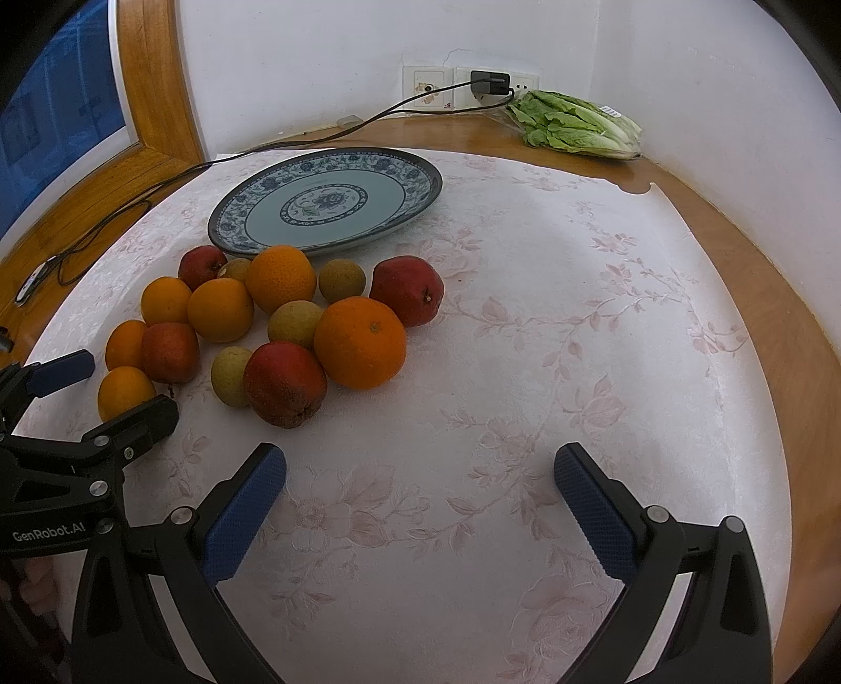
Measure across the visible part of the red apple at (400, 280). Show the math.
Physical size ≈ 3.3 cm
Edge pixels: (379, 263), (437, 311)
Apparent size = √((437 - 379)² + (311 - 263)²) = 75 px
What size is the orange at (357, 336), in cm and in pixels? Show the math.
Physical size ≈ 3.5 cm
Edge pixels: (337, 302), (383, 382)
Apparent size = √((383 - 337)² + (382 - 302)²) = 92 px
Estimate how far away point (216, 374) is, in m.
0.114
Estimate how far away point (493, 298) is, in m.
0.161
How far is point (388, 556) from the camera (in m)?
0.093
